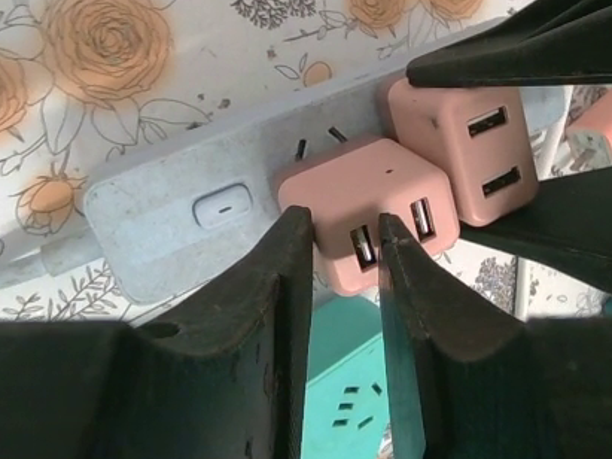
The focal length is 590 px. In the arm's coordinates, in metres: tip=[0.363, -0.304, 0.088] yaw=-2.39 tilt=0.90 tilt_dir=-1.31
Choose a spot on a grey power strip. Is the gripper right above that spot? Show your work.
Grey power strip: pixel (176, 210)
Where the gripper would land: (343, 222)
Offset right in the picture ~ -0.030 m
Offset up in the picture ~ -0.002 m
Picture right, in the arm's axes = (cos(yaw), sin(yaw)) = (cos(-2.39), sin(-2.39)) = (-0.731, -0.683)
Picture up, in the arm's axes = (-sin(yaw), cos(yaw)) = (0.683, -0.731)
Move = offset right * picture right + offset up * picture up = -0.030 * (-0.731, -0.683) + (-0.002) * (0.683, -0.731) = (0.021, 0.022) m
Goal = tip + move = (0.363, -0.304) + (0.021, 0.022) = (0.384, -0.282) m
Distance to move = sqrt(0.021**2 + 0.022**2) = 0.030 m
Lined up (within 0.02 m)? 0.030 >= 0.02, so no
